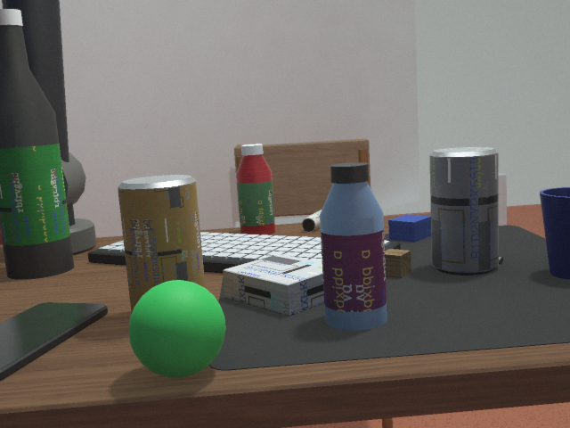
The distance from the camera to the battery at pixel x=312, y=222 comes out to 86.8cm.
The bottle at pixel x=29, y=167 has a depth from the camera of 69.3cm.
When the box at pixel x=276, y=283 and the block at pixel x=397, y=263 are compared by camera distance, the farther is the block.
